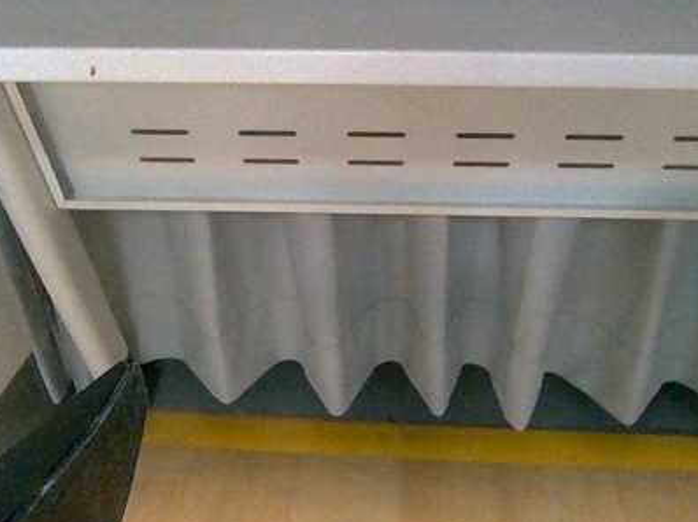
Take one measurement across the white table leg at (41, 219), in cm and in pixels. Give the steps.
True size ≈ 3.9 cm
Edge pixels: (17, 231), (61, 210)
Apparent size = √((61 - 17)² + (231 - 210)²) = 49 px
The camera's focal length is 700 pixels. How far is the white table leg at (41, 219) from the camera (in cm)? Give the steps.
Depth = focal length × true size / apparent size = 700 × 3.9 / 49 = 55.7 cm
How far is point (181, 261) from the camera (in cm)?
71.4
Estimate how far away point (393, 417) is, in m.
0.814
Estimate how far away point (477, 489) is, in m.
0.738
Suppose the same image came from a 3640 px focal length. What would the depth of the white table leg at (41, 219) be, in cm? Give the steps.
Depth = focal length × true size / apparent size = 3640 × 3.9 / 49 = 289.7 cm
